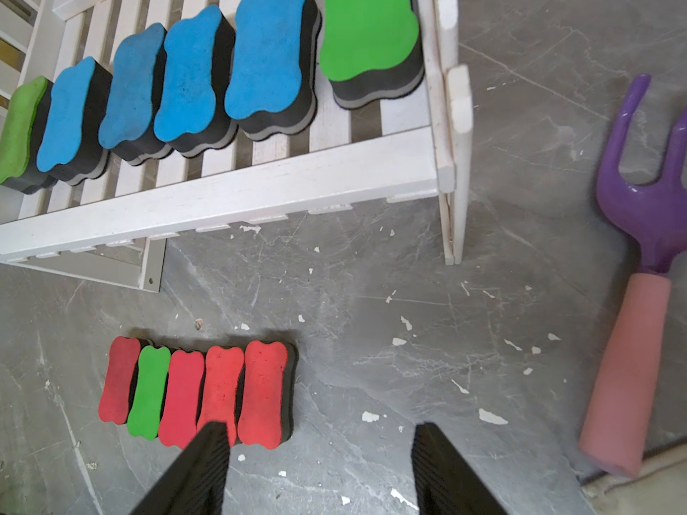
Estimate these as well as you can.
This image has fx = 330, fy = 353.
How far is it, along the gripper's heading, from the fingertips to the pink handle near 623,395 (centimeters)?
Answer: 6.7cm
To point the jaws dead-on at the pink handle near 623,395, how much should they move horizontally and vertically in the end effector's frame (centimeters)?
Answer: right 16.5cm; down 5.8cm
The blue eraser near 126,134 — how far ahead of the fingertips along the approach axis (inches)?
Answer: 4.7in
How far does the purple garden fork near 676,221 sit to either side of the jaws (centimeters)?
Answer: right 21.3cm
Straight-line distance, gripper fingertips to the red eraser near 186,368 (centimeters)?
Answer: 22.4cm
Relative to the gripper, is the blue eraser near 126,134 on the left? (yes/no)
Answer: yes
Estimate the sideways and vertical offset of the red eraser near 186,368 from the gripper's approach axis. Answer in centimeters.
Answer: left 11.1cm; down 12.4cm
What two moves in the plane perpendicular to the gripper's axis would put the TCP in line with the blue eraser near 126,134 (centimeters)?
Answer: left 10.0cm; up 6.0cm
